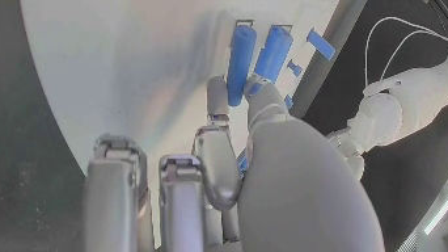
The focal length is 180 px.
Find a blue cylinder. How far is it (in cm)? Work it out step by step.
Location: (273, 57)
Edge pixels: (263, 48), (285, 57)
Apparent size = √((285 − 263)² + (57 − 48)²) = 24 px
Real size ≈ 2.1 cm
Depth = focal length × real size ÷ apparent size = 180 × 2.1 ÷ 24 = 15.8 cm
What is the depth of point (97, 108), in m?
0.076
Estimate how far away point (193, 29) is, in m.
0.100
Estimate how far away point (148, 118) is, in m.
0.113
